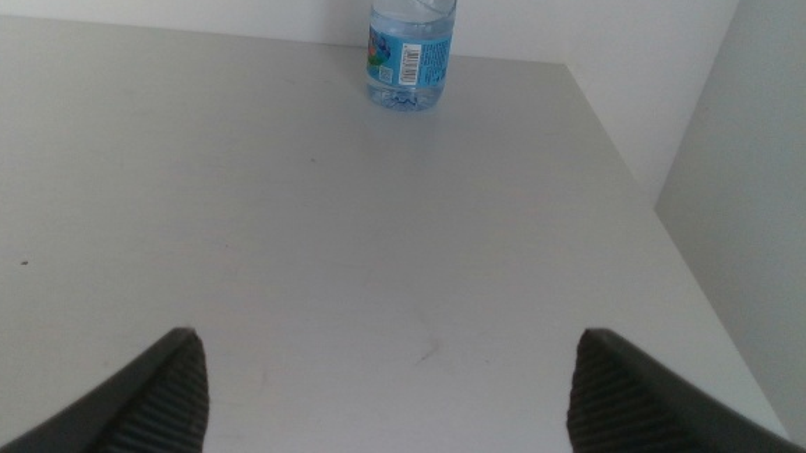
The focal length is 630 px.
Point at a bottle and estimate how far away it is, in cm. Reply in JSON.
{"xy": [413, 2], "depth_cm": 47.3}
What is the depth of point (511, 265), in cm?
37.9
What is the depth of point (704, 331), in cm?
34.5
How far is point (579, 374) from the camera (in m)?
0.115
